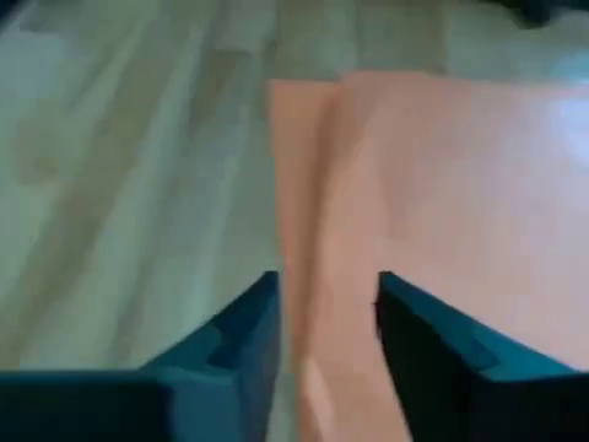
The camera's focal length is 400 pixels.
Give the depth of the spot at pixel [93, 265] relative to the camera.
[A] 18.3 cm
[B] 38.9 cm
A
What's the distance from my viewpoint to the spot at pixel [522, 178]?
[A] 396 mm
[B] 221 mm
B
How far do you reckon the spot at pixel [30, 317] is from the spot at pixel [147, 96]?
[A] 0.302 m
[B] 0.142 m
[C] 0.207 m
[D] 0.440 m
B
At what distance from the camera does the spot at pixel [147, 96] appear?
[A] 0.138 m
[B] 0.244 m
B
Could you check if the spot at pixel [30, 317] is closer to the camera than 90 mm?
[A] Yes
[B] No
B
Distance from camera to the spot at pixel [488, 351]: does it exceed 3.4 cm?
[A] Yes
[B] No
A
